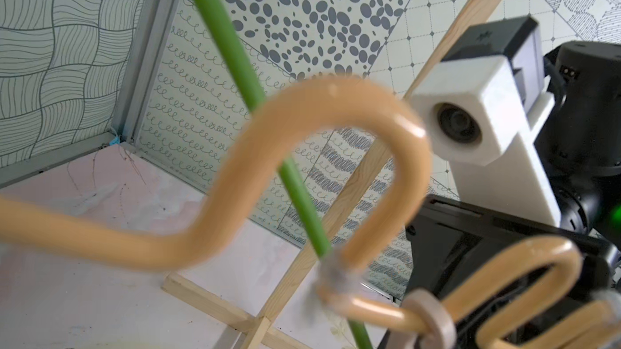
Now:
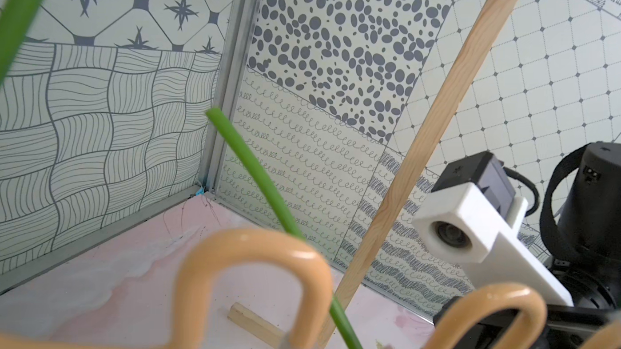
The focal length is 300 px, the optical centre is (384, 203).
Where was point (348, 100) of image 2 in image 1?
[305, 58]
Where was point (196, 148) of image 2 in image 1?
[111, 88]
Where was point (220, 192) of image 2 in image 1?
[140, 144]
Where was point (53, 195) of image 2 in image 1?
out of view
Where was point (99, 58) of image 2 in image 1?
out of view
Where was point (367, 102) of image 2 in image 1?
[327, 64]
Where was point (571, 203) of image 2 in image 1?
moved
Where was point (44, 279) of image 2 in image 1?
out of view
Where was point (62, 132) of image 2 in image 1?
out of view
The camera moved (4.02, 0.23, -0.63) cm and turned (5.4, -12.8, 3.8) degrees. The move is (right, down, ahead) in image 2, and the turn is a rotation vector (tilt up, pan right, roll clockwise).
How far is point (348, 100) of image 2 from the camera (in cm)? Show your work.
Same point in image 1: (305, 58)
Lens distortion: small, but non-square pixels can throw off triangulation
Estimated depth ≈ 58.5 cm
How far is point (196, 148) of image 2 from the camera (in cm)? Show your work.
Same point in image 1: (111, 88)
Lens distortion: small, but non-square pixels can throw off triangulation
Estimated depth ≈ 62.6 cm
